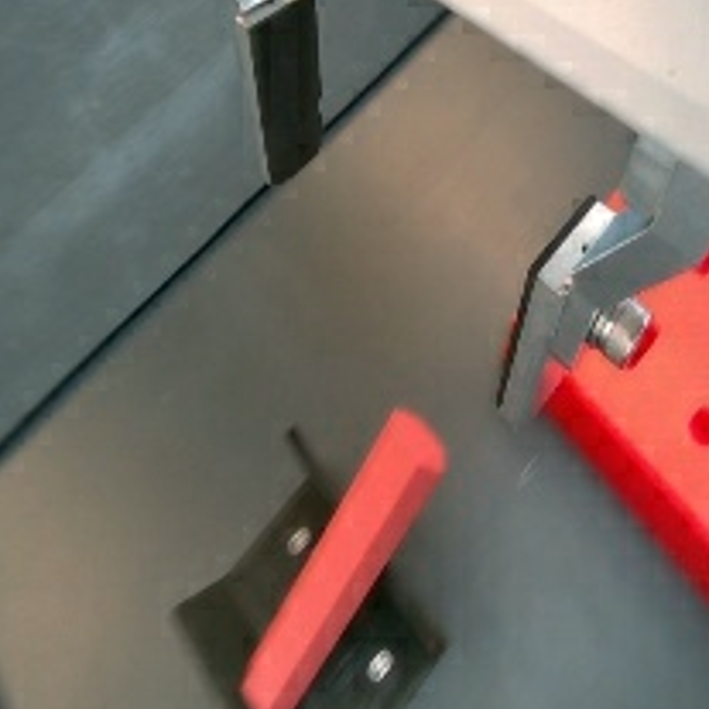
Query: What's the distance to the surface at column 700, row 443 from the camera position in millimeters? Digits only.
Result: 303
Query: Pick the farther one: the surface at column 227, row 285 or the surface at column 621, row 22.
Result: surface at column 227, row 285
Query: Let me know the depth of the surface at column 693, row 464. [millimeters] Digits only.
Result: 292
